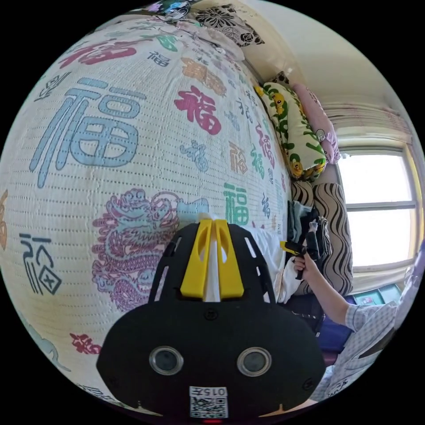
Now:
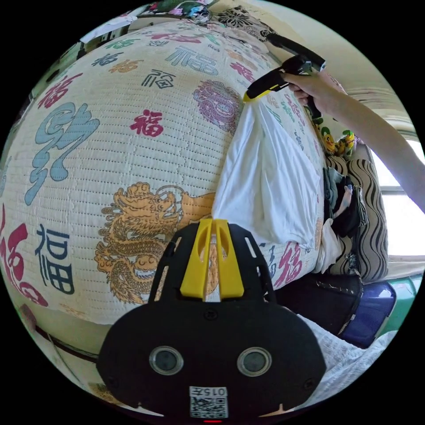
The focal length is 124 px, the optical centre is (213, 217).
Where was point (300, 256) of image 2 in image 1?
hidden
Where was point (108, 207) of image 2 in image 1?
moved
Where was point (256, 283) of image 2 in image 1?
on the gripper
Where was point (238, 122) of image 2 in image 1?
hidden
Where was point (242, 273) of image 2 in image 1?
on the gripper
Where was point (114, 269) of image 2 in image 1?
moved
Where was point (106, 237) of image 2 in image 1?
moved
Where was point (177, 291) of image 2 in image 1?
on the gripper
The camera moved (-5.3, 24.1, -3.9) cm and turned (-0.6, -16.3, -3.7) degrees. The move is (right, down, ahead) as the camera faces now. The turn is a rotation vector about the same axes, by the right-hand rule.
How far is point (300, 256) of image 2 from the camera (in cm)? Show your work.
Same point in image 1: hidden, so can't triangulate
Depth by eye: about 30.7 cm
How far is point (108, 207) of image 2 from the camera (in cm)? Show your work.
Same point in image 1: it moved, so can't triangulate
Depth by eye: about 9.9 cm
